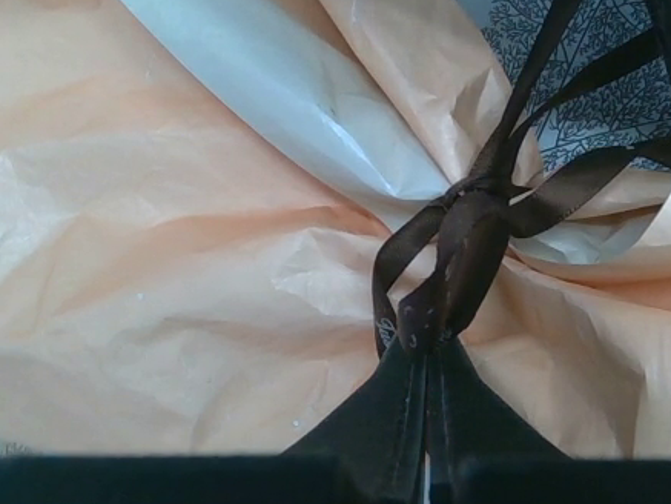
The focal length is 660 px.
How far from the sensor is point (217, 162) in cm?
20.0

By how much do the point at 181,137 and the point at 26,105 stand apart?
0.179 ft

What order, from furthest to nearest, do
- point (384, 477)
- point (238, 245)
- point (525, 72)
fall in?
point (238, 245) > point (525, 72) > point (384, 477)

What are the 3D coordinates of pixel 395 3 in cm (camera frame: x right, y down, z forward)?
(1.6, -6.6, 17.5)

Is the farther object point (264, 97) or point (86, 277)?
point (86, 277)

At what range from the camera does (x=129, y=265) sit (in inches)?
7.89

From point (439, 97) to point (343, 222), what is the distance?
0.147 feet

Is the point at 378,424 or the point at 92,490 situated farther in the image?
the point at 378,424

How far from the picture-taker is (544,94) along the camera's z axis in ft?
0.640

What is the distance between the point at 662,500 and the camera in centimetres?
3.0

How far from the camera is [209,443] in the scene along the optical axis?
0.189m

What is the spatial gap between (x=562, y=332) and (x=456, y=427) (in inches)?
2.27

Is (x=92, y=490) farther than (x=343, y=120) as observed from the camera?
No

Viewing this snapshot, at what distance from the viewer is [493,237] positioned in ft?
0.482

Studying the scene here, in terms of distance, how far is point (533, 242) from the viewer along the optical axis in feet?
0.483

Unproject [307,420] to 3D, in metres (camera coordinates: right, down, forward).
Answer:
(-0.007, 0.044, 0.178)

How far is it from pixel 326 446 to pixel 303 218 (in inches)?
4.47

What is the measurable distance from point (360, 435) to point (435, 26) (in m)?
0.124

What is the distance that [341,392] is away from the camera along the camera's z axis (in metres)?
0.175

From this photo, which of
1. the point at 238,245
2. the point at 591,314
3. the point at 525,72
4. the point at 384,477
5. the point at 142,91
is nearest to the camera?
the point at 384,477

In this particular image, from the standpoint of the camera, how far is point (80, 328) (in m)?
0.195

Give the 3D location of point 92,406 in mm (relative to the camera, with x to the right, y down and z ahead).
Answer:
(-69, 45, 204)

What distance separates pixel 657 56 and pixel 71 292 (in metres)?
0.182
